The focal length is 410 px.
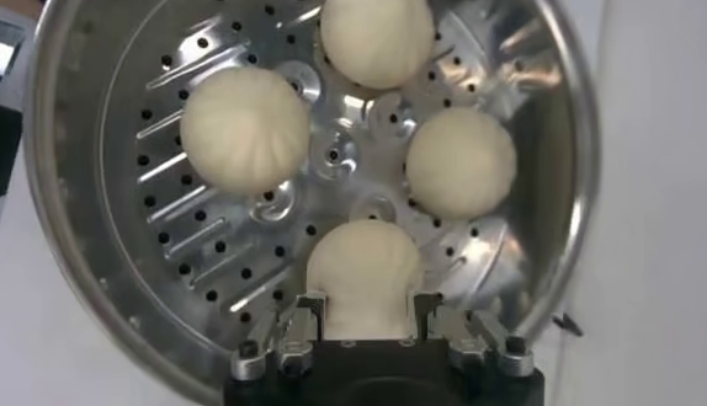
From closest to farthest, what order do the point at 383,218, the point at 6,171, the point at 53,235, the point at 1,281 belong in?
1. the point at 53,235
2. the point at 383,218
3. the point at 1,281
4. the point at 6,171

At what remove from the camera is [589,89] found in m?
0.253

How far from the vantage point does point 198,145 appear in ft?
0.711

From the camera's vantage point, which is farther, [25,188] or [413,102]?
[25,188]

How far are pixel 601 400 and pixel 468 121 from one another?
1.389 ft

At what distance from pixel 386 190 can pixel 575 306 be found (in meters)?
0.341

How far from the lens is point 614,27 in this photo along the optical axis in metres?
0.514

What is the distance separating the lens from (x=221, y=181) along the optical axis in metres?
0.226

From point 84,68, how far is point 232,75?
7.2cm

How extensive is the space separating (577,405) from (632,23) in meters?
0.470

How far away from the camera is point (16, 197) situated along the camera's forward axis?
13.84 inches

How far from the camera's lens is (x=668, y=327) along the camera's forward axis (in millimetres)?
511

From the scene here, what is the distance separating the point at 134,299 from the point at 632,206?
55.2 centimetres

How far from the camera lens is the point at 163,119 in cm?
24.5

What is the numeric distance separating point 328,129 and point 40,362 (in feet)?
1.079

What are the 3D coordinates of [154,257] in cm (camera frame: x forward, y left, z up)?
(23.7, 11.8, -3.2)

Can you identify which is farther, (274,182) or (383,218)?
(383,218)

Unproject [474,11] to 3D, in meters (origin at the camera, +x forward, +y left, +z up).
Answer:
(0.280, -0.083, 0.131)

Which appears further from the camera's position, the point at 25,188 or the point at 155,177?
the point at 25,188

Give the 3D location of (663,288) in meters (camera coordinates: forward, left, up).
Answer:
(0.513, -0.394, -0.109)

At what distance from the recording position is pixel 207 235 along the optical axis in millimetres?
248

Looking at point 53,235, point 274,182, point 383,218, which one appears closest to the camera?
point 53,235

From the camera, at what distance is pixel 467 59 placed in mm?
297
